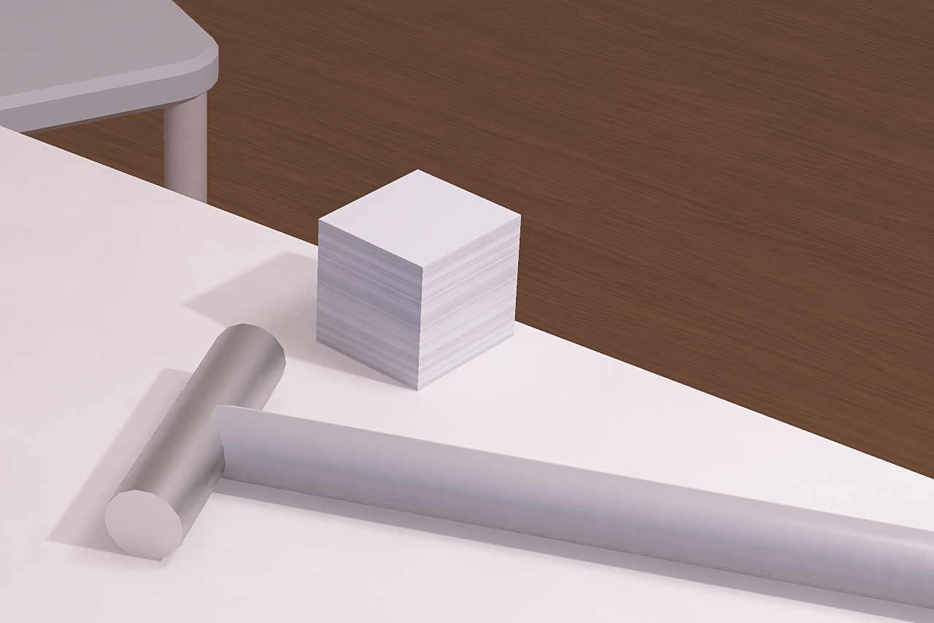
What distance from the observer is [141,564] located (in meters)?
0.925

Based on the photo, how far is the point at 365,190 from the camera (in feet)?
8.701

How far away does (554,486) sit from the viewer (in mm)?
932

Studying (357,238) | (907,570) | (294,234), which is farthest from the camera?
(294,234)

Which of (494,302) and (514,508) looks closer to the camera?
(514,508)

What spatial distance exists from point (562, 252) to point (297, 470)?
5.343 feet

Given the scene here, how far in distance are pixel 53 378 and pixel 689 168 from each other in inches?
68.72

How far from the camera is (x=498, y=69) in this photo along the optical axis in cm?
288.9

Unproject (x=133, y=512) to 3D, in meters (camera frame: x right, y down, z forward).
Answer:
(-0.107, 0.065, 0.919)

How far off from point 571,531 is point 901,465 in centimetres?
139.6

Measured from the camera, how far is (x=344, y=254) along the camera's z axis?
3.352 ft

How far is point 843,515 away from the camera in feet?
3.035

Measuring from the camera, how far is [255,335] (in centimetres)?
100.1

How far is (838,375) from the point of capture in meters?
2.406

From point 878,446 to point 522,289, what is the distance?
368 millimetres

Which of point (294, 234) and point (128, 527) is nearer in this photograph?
point (128, 527)

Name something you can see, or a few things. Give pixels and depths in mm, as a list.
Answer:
- block (417, 279): 1001 mm

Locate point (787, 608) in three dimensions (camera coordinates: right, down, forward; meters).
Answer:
(0.104, 0.096, 0.920)
